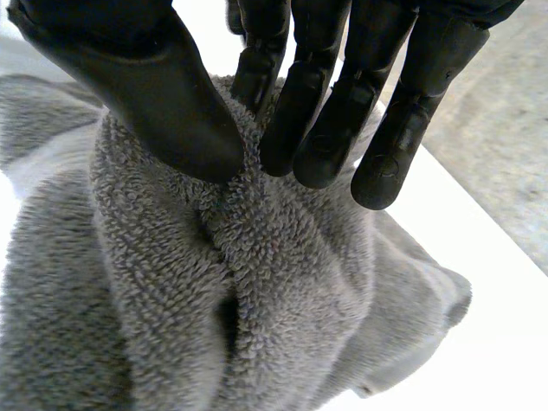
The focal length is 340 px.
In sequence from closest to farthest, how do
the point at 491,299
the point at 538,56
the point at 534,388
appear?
the point at 534,388 → the point at 491,299 → the point at 538,56

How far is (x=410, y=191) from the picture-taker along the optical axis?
516 mm

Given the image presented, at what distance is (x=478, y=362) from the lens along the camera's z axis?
0.303 m

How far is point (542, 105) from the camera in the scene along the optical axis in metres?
0.548

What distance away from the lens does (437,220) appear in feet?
1.641

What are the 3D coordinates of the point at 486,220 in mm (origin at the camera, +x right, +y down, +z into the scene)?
(367, 25, 589)

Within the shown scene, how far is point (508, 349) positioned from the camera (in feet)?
1.111

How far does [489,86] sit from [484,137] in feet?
0.290

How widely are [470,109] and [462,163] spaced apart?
0.326 ft

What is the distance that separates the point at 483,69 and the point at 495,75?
0.076 ft

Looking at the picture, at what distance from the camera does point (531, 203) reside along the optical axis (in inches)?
22.57

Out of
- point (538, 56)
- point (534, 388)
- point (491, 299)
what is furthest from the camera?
point (538, 56)

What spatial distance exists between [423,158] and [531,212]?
0.641ft

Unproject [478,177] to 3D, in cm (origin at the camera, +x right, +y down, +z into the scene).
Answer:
(37.4, -5.1, 62.3)

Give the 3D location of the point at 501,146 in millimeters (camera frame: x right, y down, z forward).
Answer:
(398, -103, 592)

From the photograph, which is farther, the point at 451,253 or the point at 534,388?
the point at 451,253

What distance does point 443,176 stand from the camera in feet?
2.055

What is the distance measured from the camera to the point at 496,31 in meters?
0.576

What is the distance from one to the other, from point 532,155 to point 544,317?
273mm

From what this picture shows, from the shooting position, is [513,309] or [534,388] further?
[513,309]

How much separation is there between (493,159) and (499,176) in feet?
0.101

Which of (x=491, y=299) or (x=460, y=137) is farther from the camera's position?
(x=460, y=137)

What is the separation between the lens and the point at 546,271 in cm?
57.0
